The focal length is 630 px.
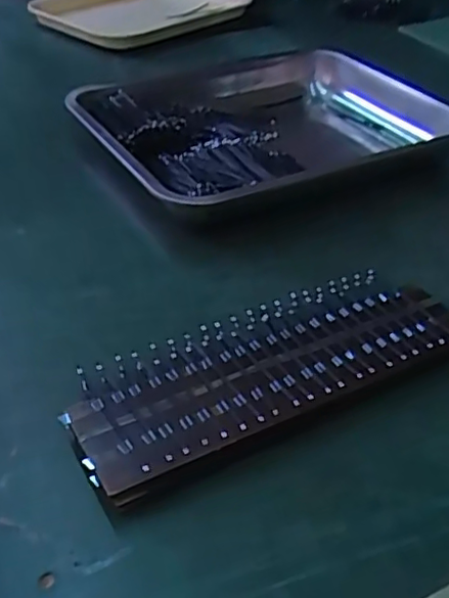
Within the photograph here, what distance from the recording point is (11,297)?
18.22 inches

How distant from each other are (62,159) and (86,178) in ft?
0.185

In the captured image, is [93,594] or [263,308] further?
[263,308]

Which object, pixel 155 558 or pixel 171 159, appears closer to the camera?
pixel 155 558

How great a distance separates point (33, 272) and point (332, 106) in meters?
0.432

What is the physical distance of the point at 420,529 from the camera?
328 mm

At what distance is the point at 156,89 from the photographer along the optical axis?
69.7cm

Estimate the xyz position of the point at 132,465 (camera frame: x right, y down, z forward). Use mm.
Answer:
(-48, 87, 324)

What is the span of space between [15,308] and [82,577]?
0.218m

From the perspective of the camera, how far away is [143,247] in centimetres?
51.3

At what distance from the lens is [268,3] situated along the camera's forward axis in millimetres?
1002

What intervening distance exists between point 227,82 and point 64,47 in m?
0.280

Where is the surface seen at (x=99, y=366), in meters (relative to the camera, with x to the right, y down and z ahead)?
(-0.076, 0.041, 0.381)

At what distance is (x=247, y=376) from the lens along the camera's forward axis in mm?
382

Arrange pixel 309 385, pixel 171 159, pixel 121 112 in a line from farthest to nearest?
pixel 121 112, pixel 171 159, pixel 309 385

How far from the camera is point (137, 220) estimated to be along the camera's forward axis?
543 millimetres

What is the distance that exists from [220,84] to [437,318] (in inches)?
16.79

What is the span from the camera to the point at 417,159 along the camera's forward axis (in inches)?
23.69

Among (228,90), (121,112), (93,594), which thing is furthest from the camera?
(228,90)

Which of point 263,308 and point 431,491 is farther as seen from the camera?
point 263,308

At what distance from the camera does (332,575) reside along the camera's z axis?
0.305m

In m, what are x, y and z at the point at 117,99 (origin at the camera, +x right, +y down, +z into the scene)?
(-0.111, -0.204, 0.655)

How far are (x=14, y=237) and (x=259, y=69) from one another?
0.388 metres
